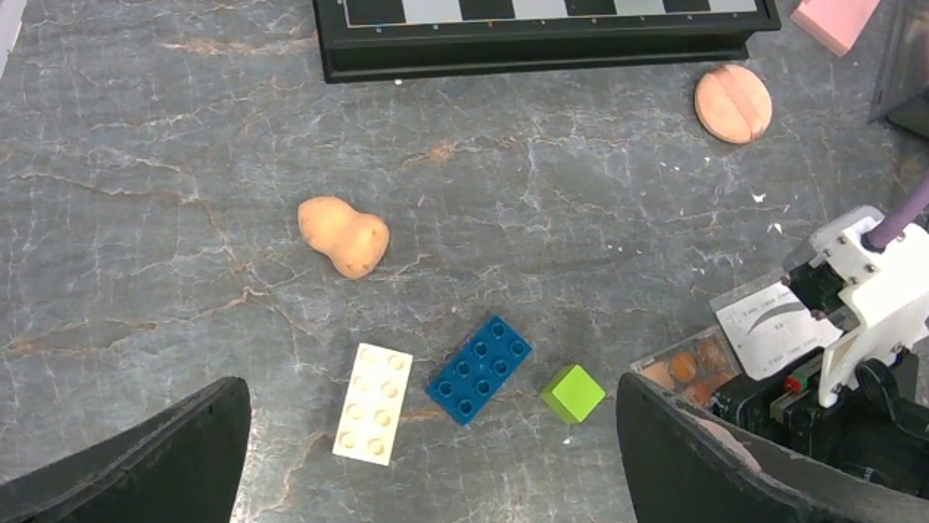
Should the cream brick at pixel (373, 402) go down or up in the frame in order to reach the round peach sponge?

up

Is the Euclidean distance from the gripper fingertips to the blue brick at pixel (480, 370) at most 12 centimeters? Yes or no?

No.

To get to the round peach sponge, must the cream brick at pixel (373, 402) move right or left in the picture?

right

Would the fingertips stop short of being level with the round peach sponge if the gripper moved 73 centimeters the way it points? Yes or no?

No.

